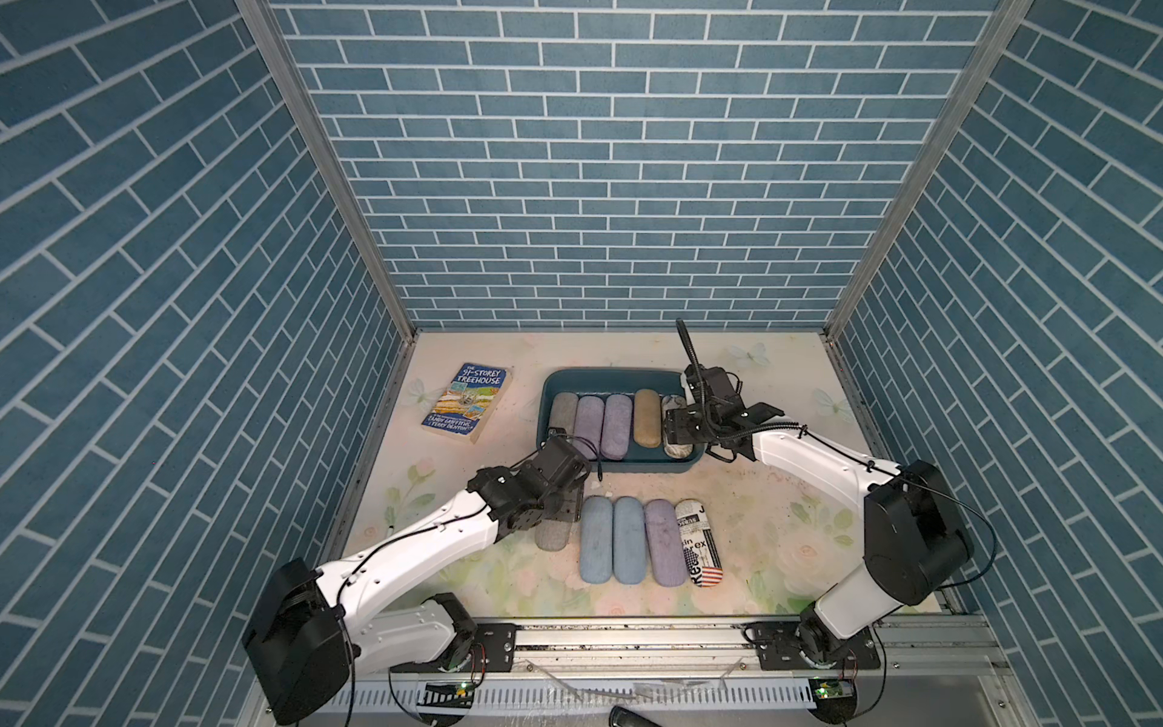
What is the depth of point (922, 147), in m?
0.889
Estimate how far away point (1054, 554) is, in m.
0.660
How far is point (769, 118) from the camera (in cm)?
84.7
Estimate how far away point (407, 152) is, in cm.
89.4
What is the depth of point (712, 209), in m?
0.990
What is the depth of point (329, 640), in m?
0.387
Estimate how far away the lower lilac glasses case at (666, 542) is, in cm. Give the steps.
True span ~ 16.3 cm
Edges: (659, 498), (673, 587)
Apparent span = sqrt((673 - 659)**2 + (587 - 498)**2) = 90 px
Focal length ~ 450 px
Distance = focal length * true span / apparent span = 450 * 16.3 / 90 = 81.5 cm
